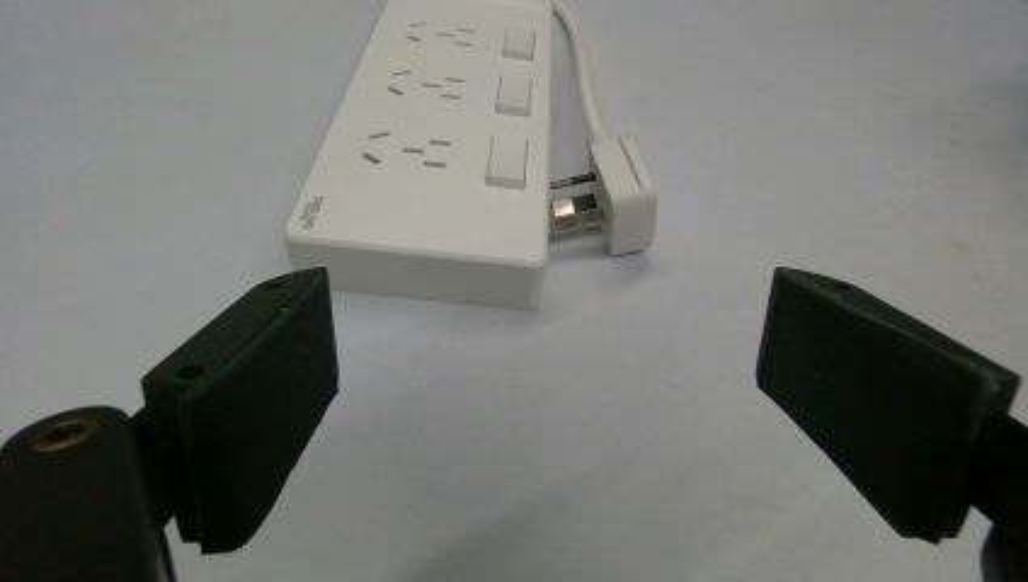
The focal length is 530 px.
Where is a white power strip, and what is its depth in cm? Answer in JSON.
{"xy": [418, 219], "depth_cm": 17.6}
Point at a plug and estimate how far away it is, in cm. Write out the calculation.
Location: (614, 209)
Edge pixels: (603, 141), (603, 231)
Span in the image = 231 - 141 = 90 px
Real span ~ 3.3 cm
Depth = focal length * real span / span in the image = 530 * 3.3 / 90 = 19.4 cm
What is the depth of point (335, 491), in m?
0.145
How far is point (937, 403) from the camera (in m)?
0.068
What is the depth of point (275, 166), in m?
0.220
